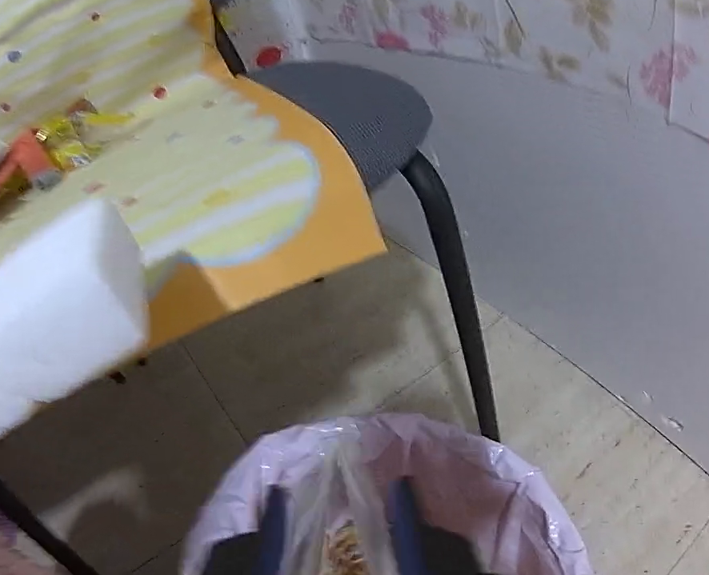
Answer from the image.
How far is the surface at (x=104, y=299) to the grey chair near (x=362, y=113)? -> Approx. 0.223 m.
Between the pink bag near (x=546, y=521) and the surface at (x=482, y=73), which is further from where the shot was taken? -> The surface at (x=482, y=73).
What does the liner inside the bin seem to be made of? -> Thin plastic
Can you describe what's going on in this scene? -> A gripper is held over a bin with a pale pinkish liner, holding something clear and crinkly. Beside it is a dark chair with a colourful orange and yellow sheet laid over it, carrying some small wrapped items and a white block. Behind are a pale tiled floor and a wall with a flowery pattern along the top.
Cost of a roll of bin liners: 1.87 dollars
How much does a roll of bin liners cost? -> A roll of bin liners costs 1.87 dollars.
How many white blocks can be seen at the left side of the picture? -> There is one white block.
